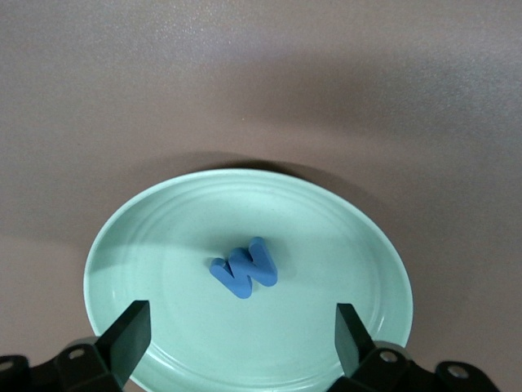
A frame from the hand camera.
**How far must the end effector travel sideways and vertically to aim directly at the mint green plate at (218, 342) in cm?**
left: 2.4 centimetres, down: 5.0 centimetres

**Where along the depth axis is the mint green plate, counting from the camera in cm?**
23.4 centimetres

